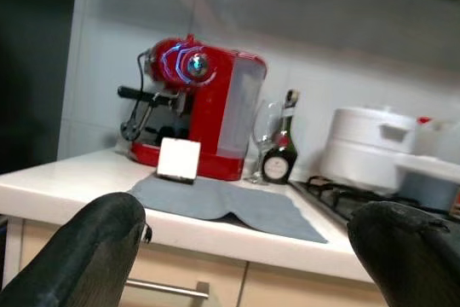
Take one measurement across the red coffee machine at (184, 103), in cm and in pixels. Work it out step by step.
Physical span: about 32.8 cm
Endpoints: (120, 87), (253, 121)
Apparent span = sqrt((253 - 120)^2 + (121 - 87)^2) = 137 px
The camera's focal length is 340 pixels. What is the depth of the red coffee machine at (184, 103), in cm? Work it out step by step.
Distance from the camera = focal length * physical span / apparent span = 340 * 32.8 / 137 = 81.4 cm
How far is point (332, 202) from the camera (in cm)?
68.8
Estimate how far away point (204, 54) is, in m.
0.73
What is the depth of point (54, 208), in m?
0.43
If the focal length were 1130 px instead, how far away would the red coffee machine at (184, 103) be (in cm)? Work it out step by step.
Distance from the camera = focal length * physical span / apparent span = 1130 * 32.8 / 137 = 270.5 cm
